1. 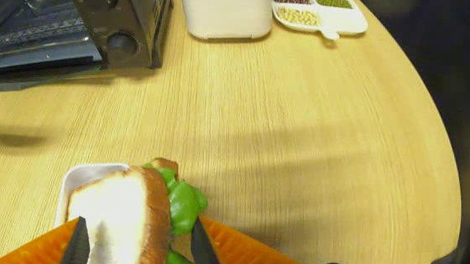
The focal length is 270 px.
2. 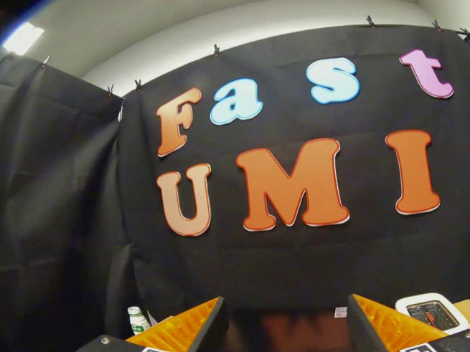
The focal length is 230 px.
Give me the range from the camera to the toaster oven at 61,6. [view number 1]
Approx. 36.2 cm.

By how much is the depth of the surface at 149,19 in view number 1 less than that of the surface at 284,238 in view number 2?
39.1 cm.

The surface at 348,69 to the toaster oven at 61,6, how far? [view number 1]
Approx. 48.1 cm.

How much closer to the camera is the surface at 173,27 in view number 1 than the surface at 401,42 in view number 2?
22.8 cm.

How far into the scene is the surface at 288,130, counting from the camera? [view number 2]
Approx. 73.6 cm.

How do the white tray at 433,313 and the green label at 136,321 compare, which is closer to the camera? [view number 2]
The white tray.

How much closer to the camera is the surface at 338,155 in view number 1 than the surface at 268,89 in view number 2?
51.1 cm.

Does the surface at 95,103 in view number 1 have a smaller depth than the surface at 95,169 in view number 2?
Yes.

